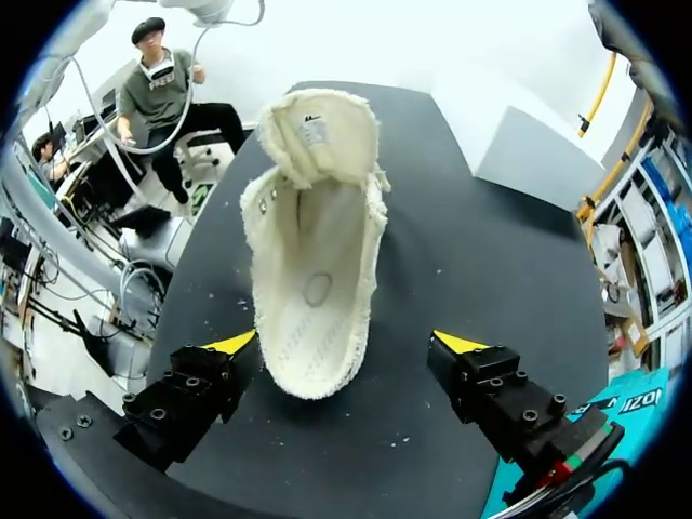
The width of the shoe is 3 in.
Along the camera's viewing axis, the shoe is 8 in out.
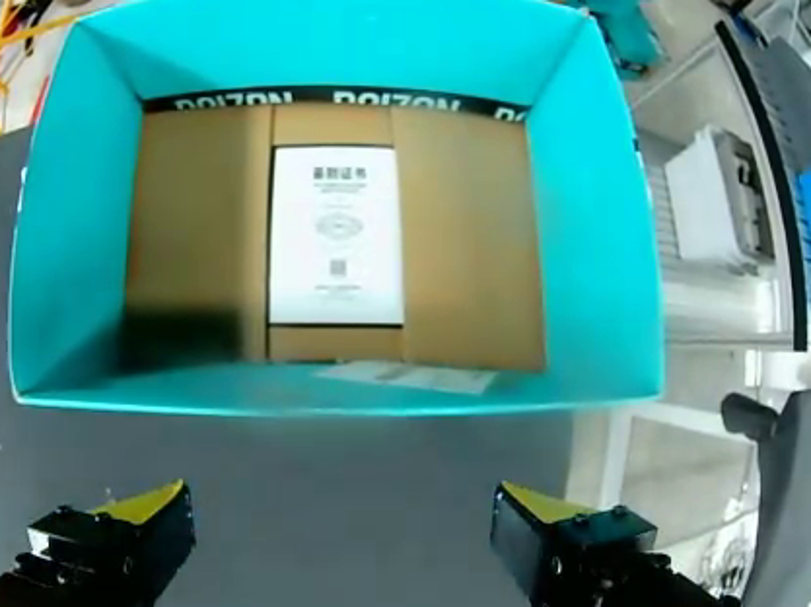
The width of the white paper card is 4 in.
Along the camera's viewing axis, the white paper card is 14 in out.
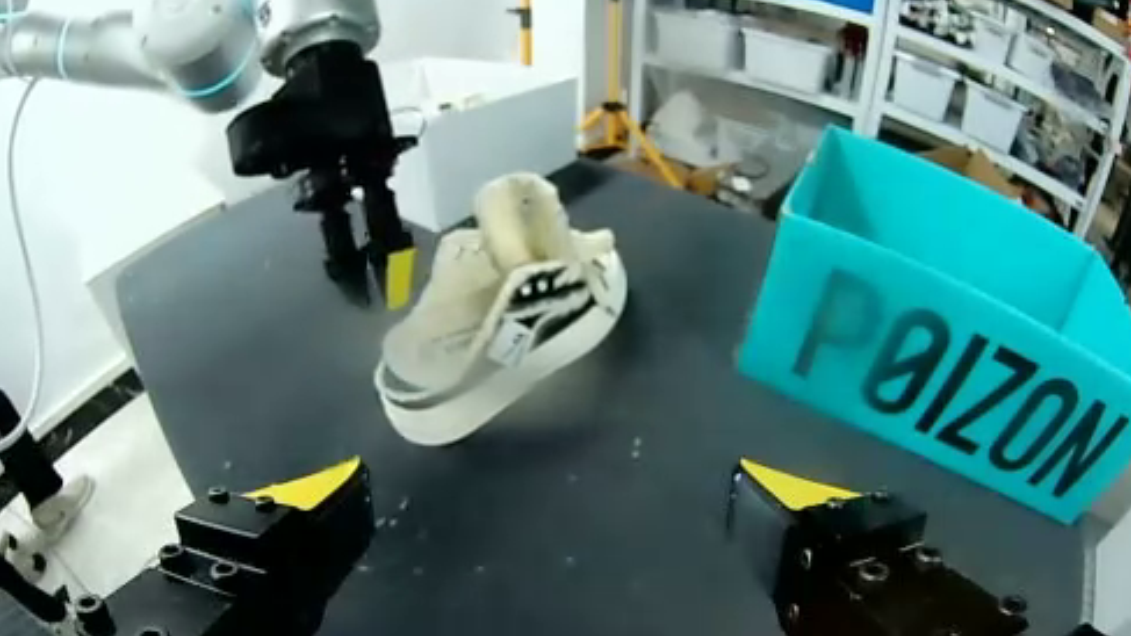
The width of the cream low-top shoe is 5 in.
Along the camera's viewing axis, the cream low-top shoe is 13 in out.
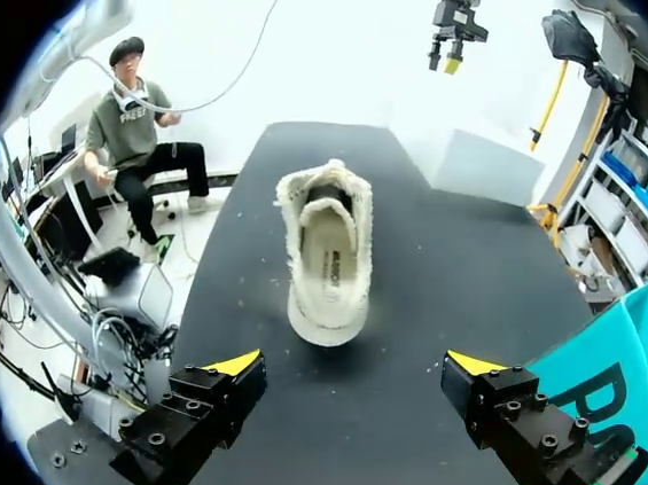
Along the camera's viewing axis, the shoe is 10 in out.
